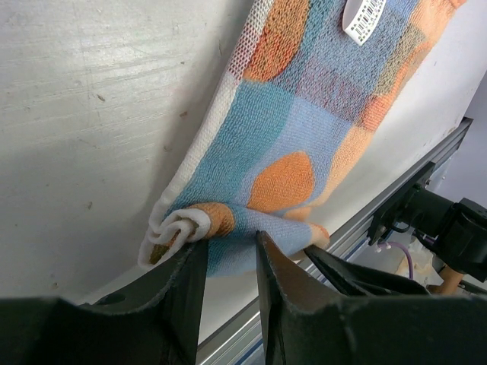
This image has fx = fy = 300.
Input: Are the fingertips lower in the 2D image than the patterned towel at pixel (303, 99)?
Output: yes
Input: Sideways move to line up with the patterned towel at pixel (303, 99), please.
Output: right by 3.3 centimetres
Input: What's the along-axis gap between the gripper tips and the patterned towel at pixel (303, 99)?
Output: about 3.8 centimetres
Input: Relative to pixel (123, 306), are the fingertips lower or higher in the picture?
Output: higher
